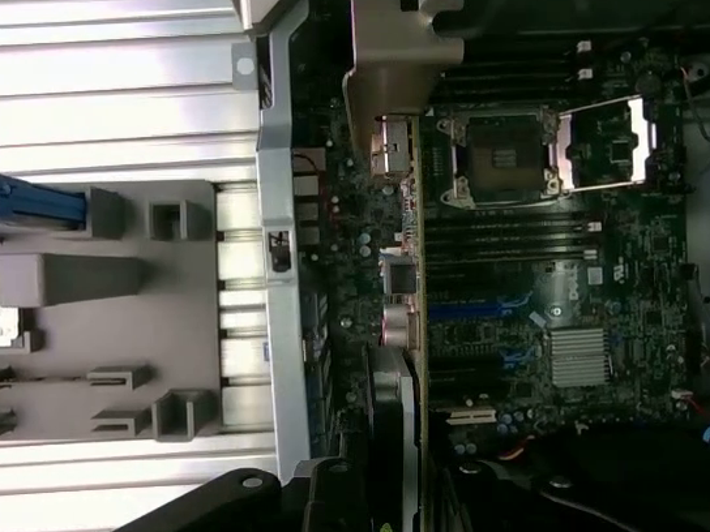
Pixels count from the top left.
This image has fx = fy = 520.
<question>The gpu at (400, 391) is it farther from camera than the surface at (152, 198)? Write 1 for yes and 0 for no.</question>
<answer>0</answer>
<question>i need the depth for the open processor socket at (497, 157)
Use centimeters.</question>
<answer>roughly 39.7cm</answer>
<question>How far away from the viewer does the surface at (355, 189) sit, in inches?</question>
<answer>roughly 15.7in</answer>
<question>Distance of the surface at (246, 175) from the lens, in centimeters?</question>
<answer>roughly 41.9cm</answer>
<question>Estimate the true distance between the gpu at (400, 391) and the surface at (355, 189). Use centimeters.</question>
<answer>roughly 28.1cm</answer>
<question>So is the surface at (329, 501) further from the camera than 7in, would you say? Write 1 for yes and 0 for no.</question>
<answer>0</answer>
